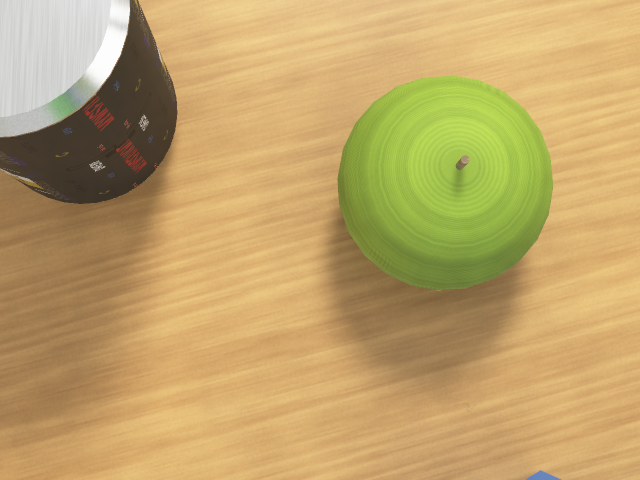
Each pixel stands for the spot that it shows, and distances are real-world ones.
What is the distance between point (15, 87) and point (597, 378), measured point to point?
226 millimetres.
what depth is point (100, 183) at
344 millimetres.
Which is farther out, point (451, 201) or point (597, 378)?
Point (597, 378).
Please report the distance between the lens and point (541, 205).
331 millimetres.
How far is point (15, 87) from me, looking through this camera?
258 millimetres.
is point (485, 109) closer than 100 millimetres to the camera
Write 1 for yes and 0 for no.
0
How much distance separates the camera from point (119, 168)?
338 millimetres.
